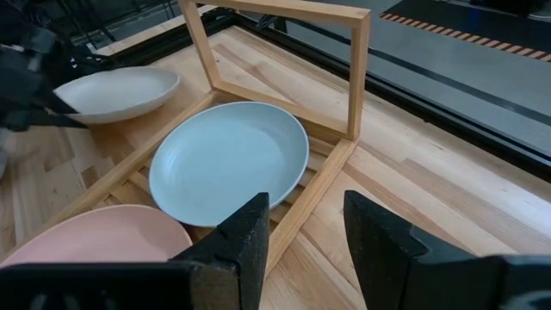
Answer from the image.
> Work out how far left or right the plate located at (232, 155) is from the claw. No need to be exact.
Approximately 7 centimeters to the left.
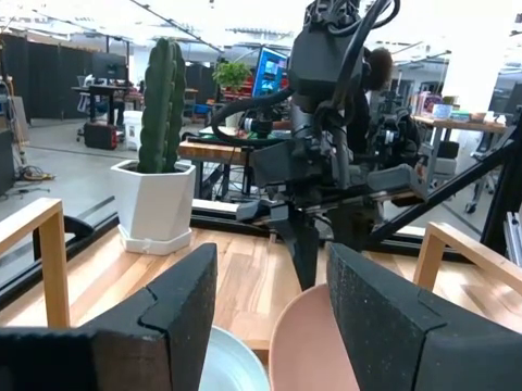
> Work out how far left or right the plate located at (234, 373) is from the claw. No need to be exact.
Approximately 2 centimeters to the left.
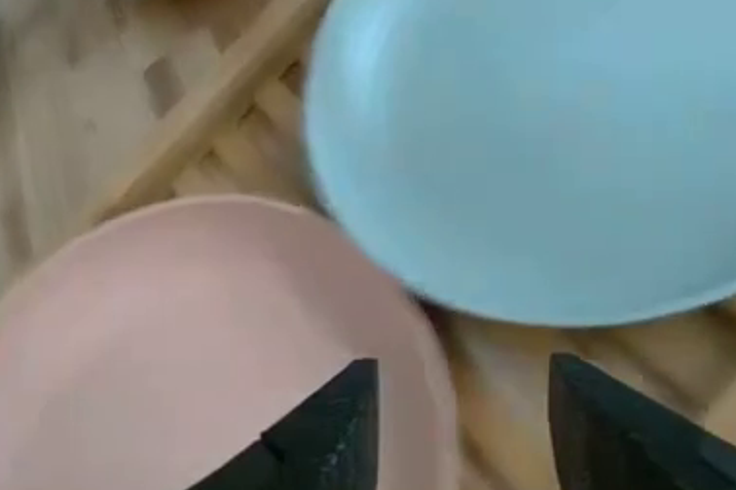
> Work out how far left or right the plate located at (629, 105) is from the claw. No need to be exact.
Approximately 6 centimeters to the right.
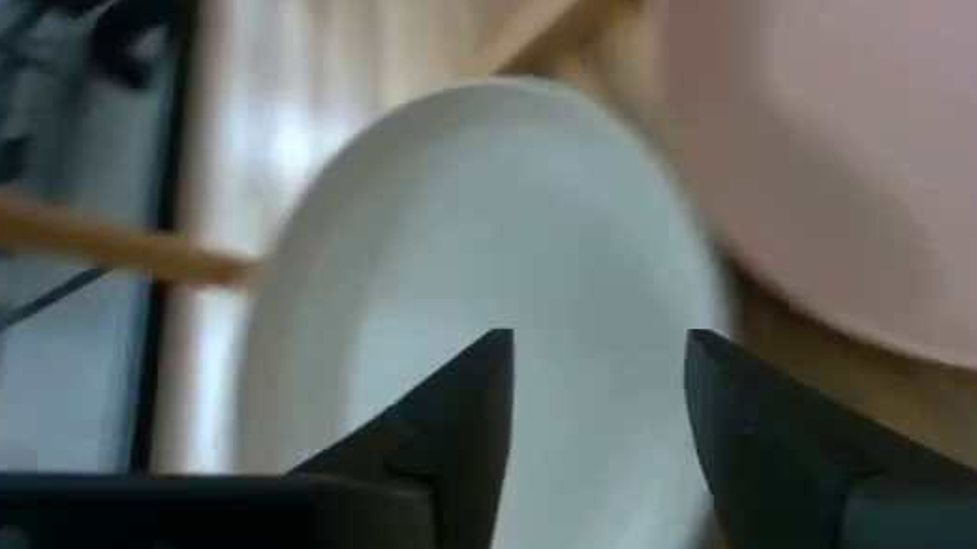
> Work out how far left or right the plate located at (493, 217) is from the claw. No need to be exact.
Approximately 3 centimeters to the left.
